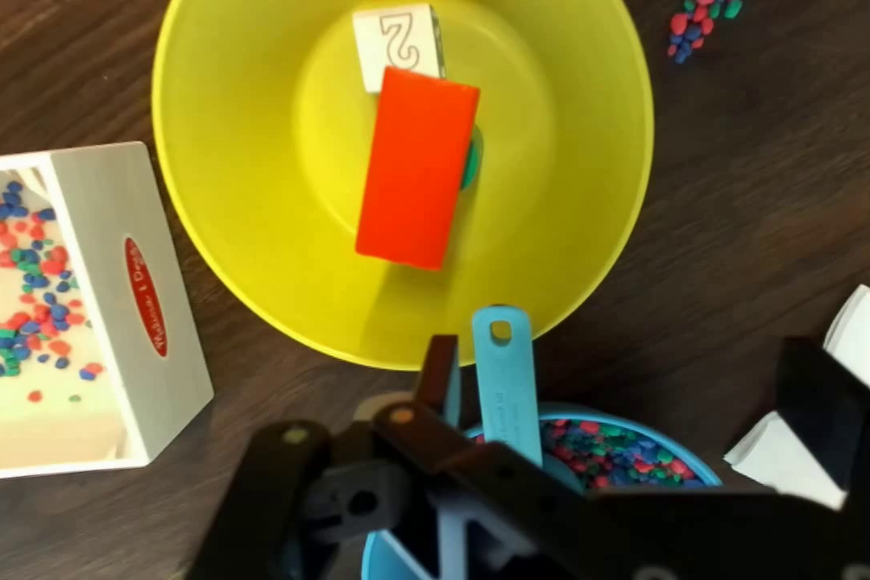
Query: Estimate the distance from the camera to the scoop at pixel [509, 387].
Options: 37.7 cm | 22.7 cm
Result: 22.7 cm
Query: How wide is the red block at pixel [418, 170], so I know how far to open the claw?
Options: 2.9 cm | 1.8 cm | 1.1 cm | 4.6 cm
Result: 2.9 cm
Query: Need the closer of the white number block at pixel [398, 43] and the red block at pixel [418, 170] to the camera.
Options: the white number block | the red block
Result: the red block
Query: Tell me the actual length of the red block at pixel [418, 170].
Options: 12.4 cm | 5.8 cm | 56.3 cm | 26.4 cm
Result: 5.8 cm
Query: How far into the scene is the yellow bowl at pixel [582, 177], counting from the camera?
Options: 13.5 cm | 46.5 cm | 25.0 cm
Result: 25.0 cm
